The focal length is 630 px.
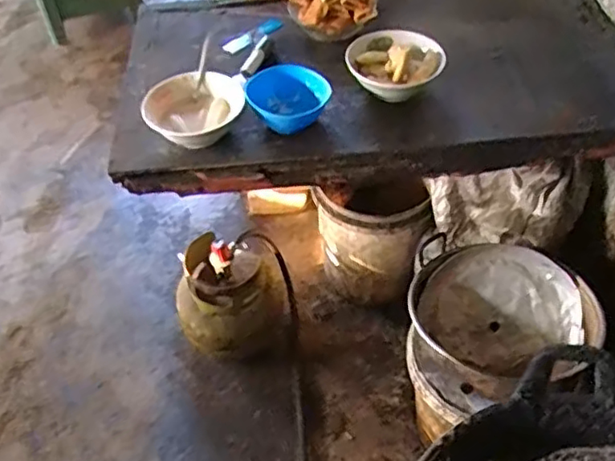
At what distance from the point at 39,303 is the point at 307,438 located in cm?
93.8

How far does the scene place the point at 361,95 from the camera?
46.13 inches

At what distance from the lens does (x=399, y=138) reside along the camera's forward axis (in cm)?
107.4

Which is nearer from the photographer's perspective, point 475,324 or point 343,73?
point 343,73

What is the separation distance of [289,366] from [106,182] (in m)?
1.03

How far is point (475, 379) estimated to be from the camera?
1.11 metres

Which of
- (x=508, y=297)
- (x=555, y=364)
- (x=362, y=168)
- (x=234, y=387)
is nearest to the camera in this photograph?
(x=555, y=364)

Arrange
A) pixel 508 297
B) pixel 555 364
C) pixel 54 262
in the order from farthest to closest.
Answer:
pixel 54 262 → pixel 508 297 → pixel 555 364

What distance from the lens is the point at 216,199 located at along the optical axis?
2.18 metres

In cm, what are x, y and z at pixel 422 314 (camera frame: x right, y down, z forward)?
(23.8, 17.3, 130.3)

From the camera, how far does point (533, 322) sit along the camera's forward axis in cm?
128.4

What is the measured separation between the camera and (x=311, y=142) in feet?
3.58

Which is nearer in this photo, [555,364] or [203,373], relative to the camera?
[555,364]

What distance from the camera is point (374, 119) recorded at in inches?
45.08

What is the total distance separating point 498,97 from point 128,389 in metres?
1.21

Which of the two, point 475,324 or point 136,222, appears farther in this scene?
point 136,222

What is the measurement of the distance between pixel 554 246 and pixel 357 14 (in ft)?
2.16

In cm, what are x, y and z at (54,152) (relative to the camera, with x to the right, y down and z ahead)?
(-99.8, -30.6, 249.8)

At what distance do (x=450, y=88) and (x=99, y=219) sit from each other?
58.16 inches

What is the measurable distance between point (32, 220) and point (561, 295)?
1770mm

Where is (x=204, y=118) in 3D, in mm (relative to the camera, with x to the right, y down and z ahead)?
(-175, -190, 1073)

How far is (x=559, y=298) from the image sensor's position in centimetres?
128.1

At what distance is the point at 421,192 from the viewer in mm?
1595
